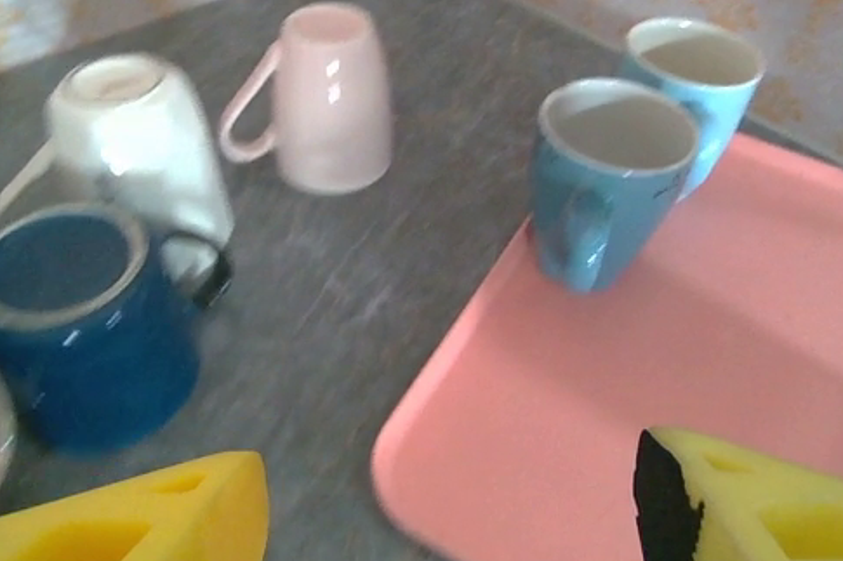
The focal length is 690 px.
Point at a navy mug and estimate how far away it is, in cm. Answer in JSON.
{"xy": [75, 325], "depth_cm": 26.5}
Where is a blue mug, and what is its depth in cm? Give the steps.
Pixel: (616, 178)
Edges: (531, 176), (676, 196)
Span in pixels = √((676 − 531)² + (196 − 176)²) = 146 px
Actual span ≈ 7.4 cm
Depth = focal length × actual span / span in pixels = 690 × 7.4 / 146 = 35.0 cm
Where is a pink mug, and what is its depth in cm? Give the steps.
Pixel: (327, 101)
Edges: (305, 6), (305, 191)
Span in pixels = 191 − 6 = 185 px
Actual span ≈ 11.8 cm
Depth = focal length × actual span / span in pixels = 690 × 11.8 / 185 = 44.0 cm
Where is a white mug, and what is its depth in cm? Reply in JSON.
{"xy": [136, 143], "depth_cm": 33.0}
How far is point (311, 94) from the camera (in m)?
0.409
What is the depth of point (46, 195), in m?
0.434
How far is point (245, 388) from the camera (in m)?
0.344
